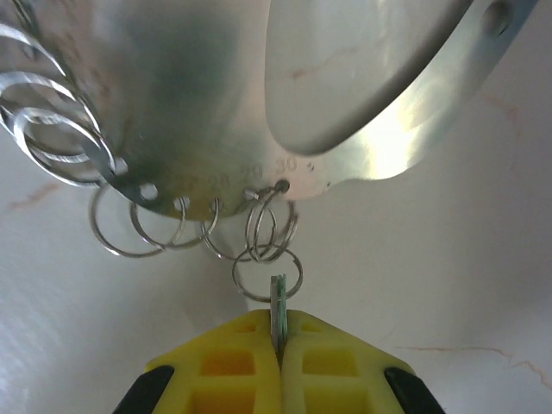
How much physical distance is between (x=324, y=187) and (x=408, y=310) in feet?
0.232

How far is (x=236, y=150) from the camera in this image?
95 mm

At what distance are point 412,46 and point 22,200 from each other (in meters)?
0.113

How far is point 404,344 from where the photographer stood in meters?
0.147

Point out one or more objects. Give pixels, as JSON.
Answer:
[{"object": "shiny keyring", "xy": [216, 210]}, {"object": "thin key", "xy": [278, 297]}]

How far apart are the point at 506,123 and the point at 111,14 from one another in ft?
0.396

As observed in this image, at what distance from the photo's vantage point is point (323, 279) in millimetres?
121

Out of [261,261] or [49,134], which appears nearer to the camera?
[49,134]

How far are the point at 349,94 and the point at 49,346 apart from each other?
121mm

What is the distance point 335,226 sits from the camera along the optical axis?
0.113m

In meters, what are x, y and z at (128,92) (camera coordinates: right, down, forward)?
(-0.036, -0.028, 0.083)

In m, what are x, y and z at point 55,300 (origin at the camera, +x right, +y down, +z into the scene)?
(-0.066, 0.028, 0.101)

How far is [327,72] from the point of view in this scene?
0.092m

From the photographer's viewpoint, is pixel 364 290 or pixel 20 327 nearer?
pixel 20 327

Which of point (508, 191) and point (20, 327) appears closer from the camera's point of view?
point (20, 327)

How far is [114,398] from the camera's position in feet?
0.401

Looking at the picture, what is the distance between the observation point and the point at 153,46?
0.080 metres

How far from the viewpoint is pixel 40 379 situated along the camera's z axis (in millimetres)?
112
